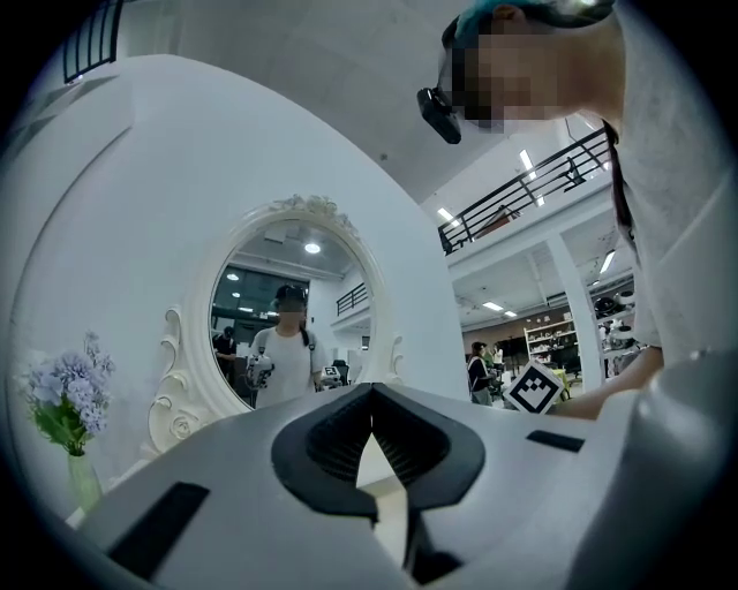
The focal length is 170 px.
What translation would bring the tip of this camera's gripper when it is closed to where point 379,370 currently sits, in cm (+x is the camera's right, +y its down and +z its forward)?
(2.7, 16.0, 36.5)

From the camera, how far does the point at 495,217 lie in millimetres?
2663

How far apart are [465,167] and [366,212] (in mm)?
4442

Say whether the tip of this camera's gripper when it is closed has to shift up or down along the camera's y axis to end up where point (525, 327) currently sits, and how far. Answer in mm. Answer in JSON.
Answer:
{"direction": "down", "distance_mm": 1119}

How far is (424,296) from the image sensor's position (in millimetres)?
776

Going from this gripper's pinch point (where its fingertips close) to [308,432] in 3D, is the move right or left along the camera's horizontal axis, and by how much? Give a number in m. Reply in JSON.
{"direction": "left", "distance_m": 0.030}

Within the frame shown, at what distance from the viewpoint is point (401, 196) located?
3.458ft

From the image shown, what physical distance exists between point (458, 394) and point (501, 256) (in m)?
2.57

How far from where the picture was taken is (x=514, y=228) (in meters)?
2.06

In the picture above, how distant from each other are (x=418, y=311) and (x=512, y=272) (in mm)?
3425

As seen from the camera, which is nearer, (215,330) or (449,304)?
(215,330)

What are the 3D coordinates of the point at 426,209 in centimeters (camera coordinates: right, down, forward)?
(166.5, -249.6, 453.0)

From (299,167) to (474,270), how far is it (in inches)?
120.00

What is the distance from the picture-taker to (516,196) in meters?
2.42

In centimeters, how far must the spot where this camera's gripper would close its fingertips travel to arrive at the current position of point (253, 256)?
47.0

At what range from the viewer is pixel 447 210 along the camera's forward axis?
14.464ft

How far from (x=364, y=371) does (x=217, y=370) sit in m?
0.37

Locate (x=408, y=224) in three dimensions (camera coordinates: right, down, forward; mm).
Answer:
(235, -415, 942)

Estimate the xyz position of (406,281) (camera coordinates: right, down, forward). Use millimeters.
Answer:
(161, -60, 710)

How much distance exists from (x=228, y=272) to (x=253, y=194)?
10.21 inches

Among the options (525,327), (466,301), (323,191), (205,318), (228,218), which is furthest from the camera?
(525,327)

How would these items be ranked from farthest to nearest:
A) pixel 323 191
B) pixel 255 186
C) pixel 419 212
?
pixel 419 212 → pixel 323 191 → pixel 255 186

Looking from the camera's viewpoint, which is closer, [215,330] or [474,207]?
[215,330]

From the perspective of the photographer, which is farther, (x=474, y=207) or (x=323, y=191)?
(x=474, y=207)

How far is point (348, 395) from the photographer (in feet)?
0.30

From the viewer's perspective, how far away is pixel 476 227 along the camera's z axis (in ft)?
9.83

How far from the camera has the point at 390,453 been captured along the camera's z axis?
0.08m
